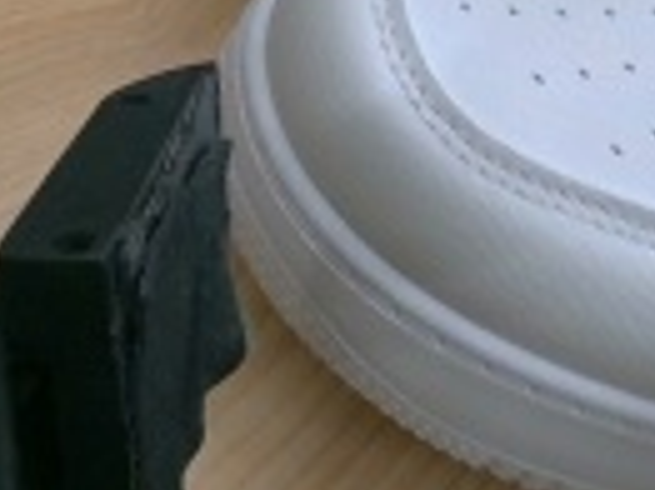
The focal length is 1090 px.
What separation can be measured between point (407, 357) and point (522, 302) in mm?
20

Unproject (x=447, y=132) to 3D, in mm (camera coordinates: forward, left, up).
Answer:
(150, -17, 16)

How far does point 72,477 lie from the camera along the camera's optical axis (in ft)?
0.255

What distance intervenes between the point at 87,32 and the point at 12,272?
6.13 inches

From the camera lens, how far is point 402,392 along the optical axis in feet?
0.542

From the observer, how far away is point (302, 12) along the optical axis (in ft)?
0.521

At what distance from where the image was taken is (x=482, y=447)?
0.545ft

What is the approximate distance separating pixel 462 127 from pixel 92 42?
0.326 ft

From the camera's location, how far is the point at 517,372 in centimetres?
15.5

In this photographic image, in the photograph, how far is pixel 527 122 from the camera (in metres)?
0.150

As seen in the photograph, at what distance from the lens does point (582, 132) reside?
0.152 m

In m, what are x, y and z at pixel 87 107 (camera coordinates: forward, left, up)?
(0.212, 0.046, 0.027)

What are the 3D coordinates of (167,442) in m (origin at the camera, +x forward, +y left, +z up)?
(0.085, 0.012, -0.015)

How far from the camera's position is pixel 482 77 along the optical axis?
152 mm

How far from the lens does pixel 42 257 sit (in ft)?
0.238

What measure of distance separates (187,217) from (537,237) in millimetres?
72
